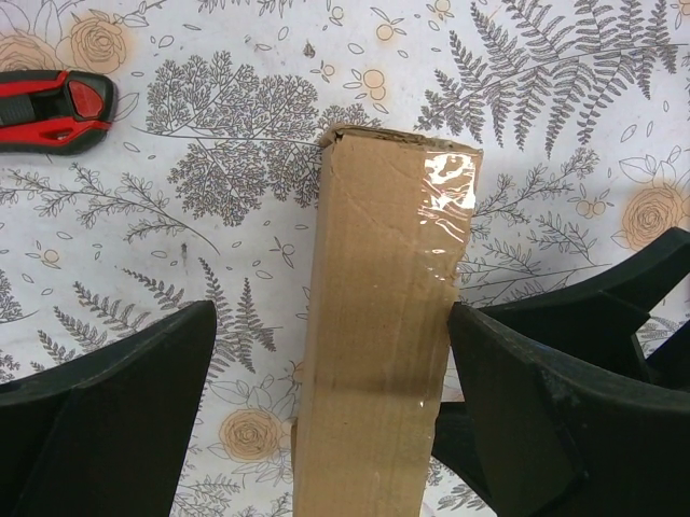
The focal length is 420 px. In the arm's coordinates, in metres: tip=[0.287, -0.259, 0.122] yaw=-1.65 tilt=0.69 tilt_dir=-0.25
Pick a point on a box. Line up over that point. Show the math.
Box: at (388, 215)
Spot straight below the gripper: (330, 308)
Gap right in the image ≈ 0.019 m
Gap up in the image ≈ 0.034 m
Image right, in the arm's axes = (cos(yaw), sin(yaw)) = (cos(-1.65), sin(-1.65)) = (-0.079, -0.997)
Image up, in the arm's axes = (-sin(yaw), cos(yaw)) = (0.997, -0.079)
Move = gap right × image right + gap up × image up = 0.019 × (-0.079, -0.997) + 0.034 × (0.997, -0.079) = (0.032, -0.022) m
Target = tip + move = (0.287, -0.259) + (0.032, -0.022) = (0.319, -0.281) m
Length of the move = √(0.032² + (-0.022)²) = 0.039 m
Already lined up (within 0.02 m)? 0.039 ≥ 0.02, so no
